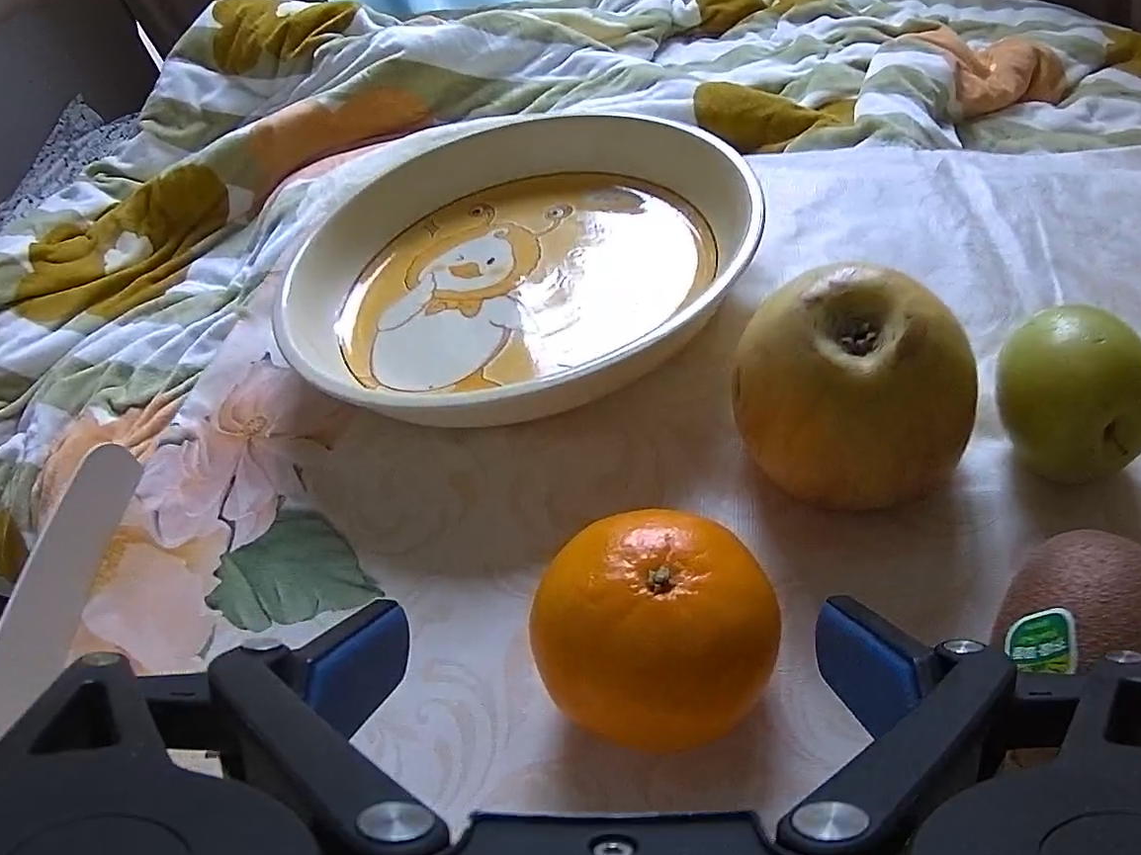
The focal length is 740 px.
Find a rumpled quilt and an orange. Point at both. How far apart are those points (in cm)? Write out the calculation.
Rumpled quilt: pixel (119, 225), depth ~ 76.7 cm
Orange: pixel (655, 629), depth ~ 14.5 cm
Offset in the image plane ~ 71.6 cm
Depth offset = 76.7 - 14.5 = 62.2 cm
Straight-line distance = sqrt(offset in the image plane**2 + depth offset**2) = sqrt(71.6**2 + 62.2**2) = 94.8 cm
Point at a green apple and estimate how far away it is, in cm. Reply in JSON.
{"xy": [1078, 393], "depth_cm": 17.2}
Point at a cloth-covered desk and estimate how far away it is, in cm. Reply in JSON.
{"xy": [959, 225], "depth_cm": 28.2}
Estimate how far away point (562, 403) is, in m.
0.224
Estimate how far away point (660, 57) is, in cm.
92.3
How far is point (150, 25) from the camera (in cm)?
115.9
